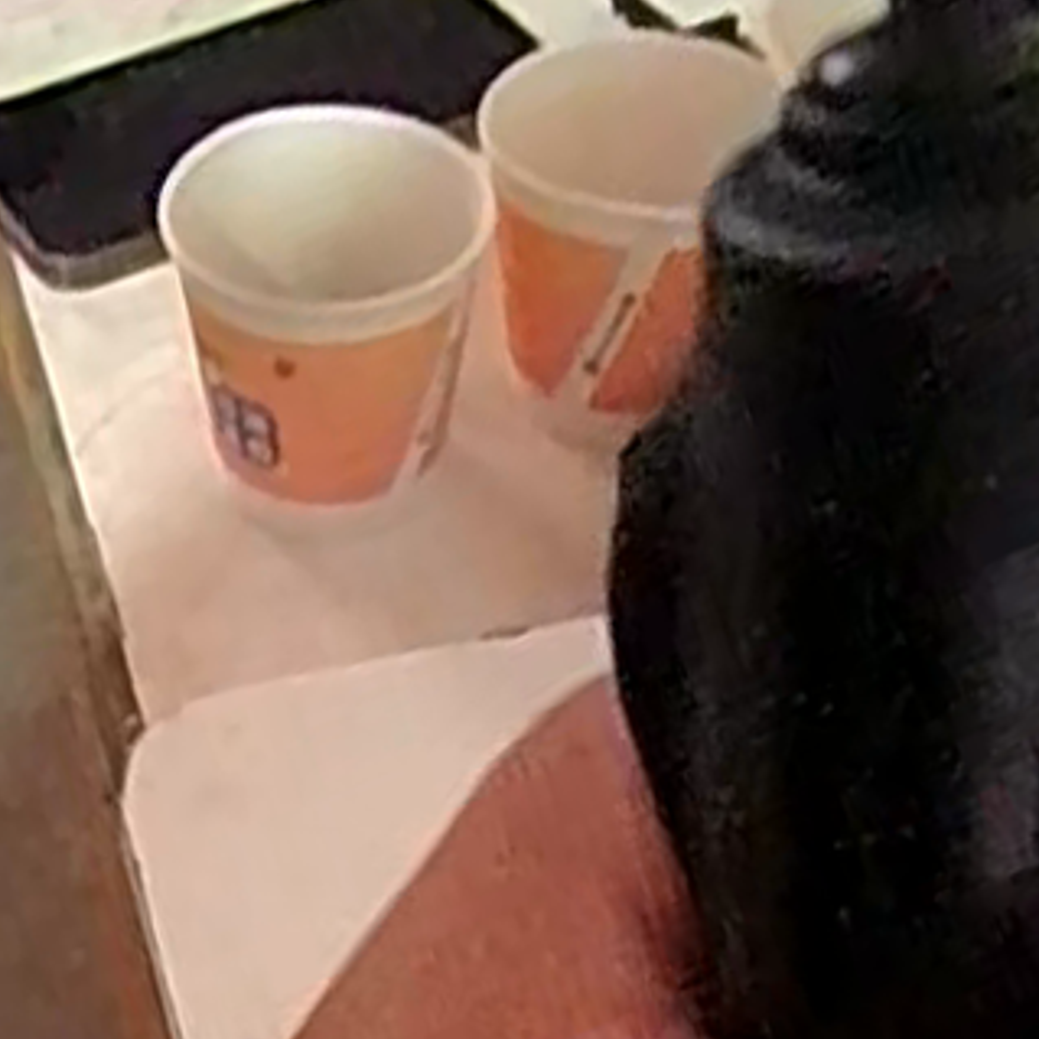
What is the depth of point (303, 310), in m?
0.45
